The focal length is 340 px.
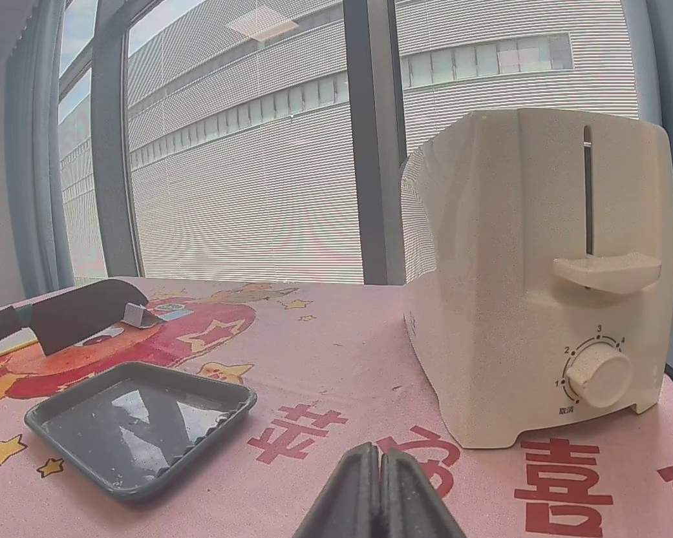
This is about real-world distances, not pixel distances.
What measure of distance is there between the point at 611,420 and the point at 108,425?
0.315m

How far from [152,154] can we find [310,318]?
4.703ft

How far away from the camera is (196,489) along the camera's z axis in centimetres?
14.1

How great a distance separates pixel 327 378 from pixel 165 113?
1489 mm

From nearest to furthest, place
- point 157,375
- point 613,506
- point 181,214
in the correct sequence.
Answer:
point 613,506 < point 157,375 < point 181,214

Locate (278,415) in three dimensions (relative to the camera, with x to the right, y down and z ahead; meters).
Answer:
(-0.038, 0.093, 0.202)

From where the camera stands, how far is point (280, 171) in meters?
1.036

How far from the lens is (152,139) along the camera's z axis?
1.396 meters

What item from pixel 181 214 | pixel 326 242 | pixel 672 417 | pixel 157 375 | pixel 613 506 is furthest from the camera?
pixel 181 214

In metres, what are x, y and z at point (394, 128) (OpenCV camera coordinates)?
(0.140, -0.353, 0.795)

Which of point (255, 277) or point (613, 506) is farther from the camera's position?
point (255, 277)

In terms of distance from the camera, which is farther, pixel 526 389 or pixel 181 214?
pixel 181 214

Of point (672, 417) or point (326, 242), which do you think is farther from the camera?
point (326, 242)

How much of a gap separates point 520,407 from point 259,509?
0.129 m

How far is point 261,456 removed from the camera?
0.164 metres

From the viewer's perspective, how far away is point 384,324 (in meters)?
0.345

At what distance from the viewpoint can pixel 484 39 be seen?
0.659 metres

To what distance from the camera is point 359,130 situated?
0.767 metres

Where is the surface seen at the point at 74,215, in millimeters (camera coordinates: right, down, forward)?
(-1761, -360, 1950)

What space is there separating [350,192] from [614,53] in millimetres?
751

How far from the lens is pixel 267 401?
0.220 meters

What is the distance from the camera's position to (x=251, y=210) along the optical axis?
1141 mm

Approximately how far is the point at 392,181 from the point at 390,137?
4.28 inches
